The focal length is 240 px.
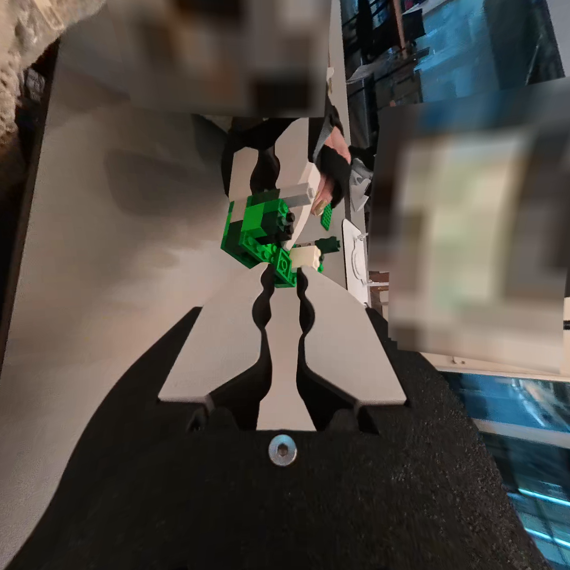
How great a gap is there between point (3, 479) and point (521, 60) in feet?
19.295

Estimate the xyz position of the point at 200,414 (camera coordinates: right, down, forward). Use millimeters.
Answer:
(-21, 33, 61)

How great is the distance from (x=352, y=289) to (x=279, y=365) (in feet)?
1.146

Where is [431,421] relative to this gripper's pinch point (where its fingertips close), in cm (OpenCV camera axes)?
(3.6, 4.3, -8.5)

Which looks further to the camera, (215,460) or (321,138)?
(321,138)

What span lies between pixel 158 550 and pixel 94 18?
1.056ft

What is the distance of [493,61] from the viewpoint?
362.4cm

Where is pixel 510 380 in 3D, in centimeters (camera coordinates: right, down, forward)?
(293.4, 124.0, 311.6)

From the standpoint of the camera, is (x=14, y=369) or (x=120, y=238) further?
(x=120, y=238)

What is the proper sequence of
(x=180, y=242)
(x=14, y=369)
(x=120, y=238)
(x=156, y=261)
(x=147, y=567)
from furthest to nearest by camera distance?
(x=180, y=242)
(x=156, y=261)
(x=120, y=238)
(x=14, y=369)
(x=147, y=567)

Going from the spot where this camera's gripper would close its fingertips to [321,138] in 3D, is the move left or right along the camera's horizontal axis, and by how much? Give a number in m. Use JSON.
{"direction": "right", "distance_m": 0.023}

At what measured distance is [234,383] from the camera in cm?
6.6

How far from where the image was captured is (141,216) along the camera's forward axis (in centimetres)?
20.3

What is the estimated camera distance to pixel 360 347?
7.8 centimetres

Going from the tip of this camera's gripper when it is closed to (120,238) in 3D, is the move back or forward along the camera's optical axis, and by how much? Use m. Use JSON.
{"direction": "forward", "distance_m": 0.044}

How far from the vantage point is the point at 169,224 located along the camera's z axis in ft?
0.731

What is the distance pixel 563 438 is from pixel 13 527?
4.401 metres

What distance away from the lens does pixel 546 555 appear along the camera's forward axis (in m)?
3.360

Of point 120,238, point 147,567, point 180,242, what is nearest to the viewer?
point 147,567

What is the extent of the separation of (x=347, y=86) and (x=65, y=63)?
4.594m

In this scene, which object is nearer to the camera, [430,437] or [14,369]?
[430,437]

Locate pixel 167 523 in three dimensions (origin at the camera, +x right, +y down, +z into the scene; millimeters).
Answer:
(-20, 40, 40)

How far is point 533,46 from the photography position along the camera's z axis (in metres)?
3.358

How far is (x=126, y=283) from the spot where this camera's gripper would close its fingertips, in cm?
13.2

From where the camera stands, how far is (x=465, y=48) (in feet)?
12.604

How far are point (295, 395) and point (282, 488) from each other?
34.3 centimetres

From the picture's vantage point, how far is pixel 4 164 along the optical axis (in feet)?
0.490
